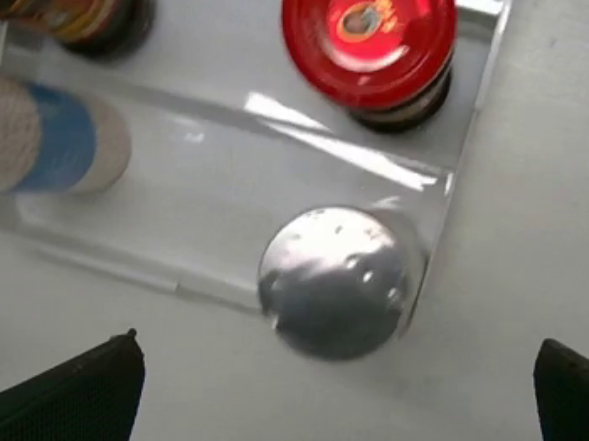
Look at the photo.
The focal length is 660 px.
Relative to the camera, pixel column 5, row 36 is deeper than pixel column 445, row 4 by 15.7cm.
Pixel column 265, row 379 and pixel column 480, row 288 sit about 14.4cm from each other.
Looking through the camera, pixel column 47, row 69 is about 42.5cm away.
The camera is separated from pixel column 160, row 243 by 41.7cm.
